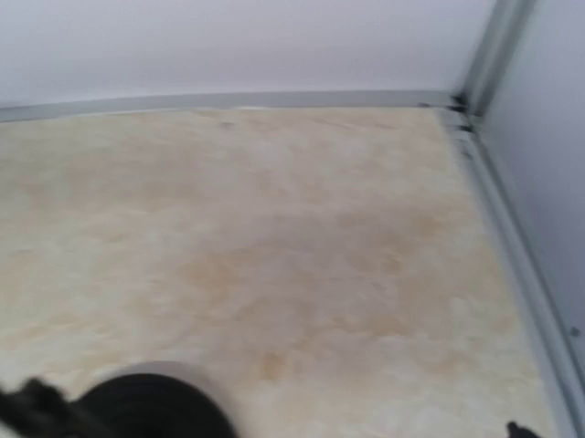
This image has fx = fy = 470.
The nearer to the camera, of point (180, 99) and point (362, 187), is point (362, 187).
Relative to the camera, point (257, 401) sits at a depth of 0.265 meters.
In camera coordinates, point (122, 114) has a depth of 0.402 meters.
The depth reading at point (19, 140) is 0.376 meters.
